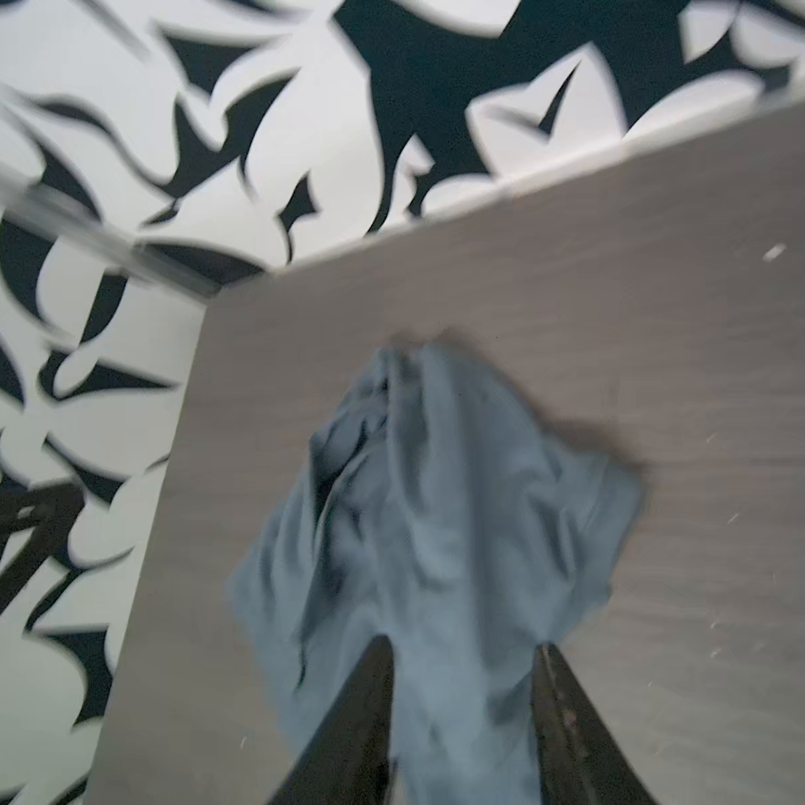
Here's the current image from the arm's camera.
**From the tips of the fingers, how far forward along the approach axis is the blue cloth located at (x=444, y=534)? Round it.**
17 cm.

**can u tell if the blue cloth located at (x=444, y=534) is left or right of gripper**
Hmm, left.

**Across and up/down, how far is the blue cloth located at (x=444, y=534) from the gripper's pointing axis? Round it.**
Go 1 cm to the left and 12 cm down.

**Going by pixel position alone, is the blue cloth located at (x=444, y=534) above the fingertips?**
Yes.

